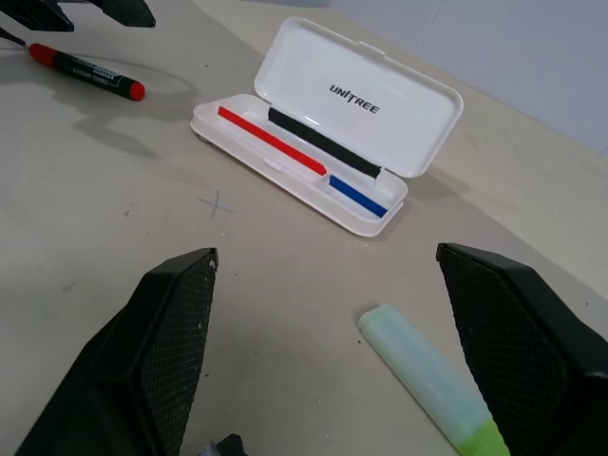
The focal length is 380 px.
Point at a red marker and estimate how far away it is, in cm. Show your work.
Location: (85, 71)
Edges: (27, 48), (145, 95)
Size in the image = √((145 - 27)² + (95 - 48)²) = 127 px
Physical size ≈ 12.4 cm
Depth = focal length · physical size / size in the image = 380 · 12.4 / 127 = 37.1 cm
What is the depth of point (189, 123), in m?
0.37
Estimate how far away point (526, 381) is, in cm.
6.5
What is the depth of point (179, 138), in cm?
34.5
